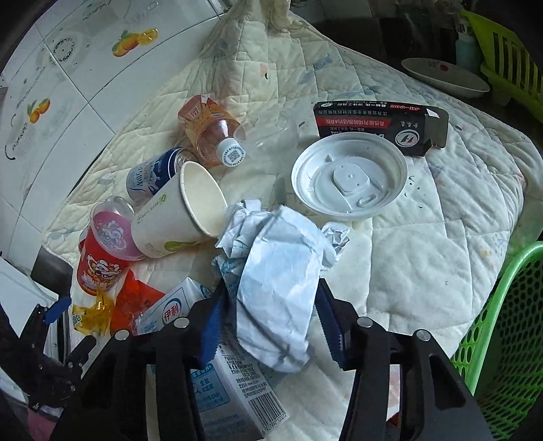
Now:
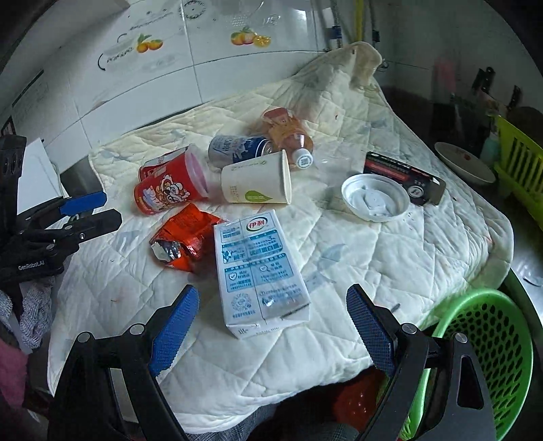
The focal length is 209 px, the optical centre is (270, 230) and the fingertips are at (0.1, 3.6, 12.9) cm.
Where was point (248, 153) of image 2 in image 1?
[161, 179]
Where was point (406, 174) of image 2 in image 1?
[384, 118]
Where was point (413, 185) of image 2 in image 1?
[400, 130]
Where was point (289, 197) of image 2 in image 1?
[217, 229]
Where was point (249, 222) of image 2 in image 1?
[164, 310]
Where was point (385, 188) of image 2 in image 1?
[362, 149]
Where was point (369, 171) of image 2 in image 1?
[327, 131]
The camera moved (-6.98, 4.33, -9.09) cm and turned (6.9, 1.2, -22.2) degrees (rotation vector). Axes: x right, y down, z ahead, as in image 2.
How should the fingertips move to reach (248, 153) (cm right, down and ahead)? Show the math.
In image 1: (161, 179)
Lens distortion: too large to triangulate
Estimated depth ≈ 31.0 cm
Right of the camera ≈ -3.4 cm
Down from the camera ≈ -12.1 cm
From the fingertips = (right, down, depth) − fingertips = (-3.4, -12.1, 31.0) − (0.1, 3.6, 12.9) = (-3.5, -15.7, 18.1) cm
Is that point where the fingertips would close? no
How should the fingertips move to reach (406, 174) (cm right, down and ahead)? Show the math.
In image 1: (384, 118)
Lens distortion: too large to triangulate
Estimated depth ≈ 24.5 cm
Right of the camera ≈ 19.3 cm
Down from the camera ≈ -8.0 cm
From the fingertips = (right, down, depth) − fingertips = (19.3, -8.0, 24.5) − (0.1, 3.6, 12.9) = (19.2, -11.6, 11.6) cm
Is that point where the fingertips would close? no
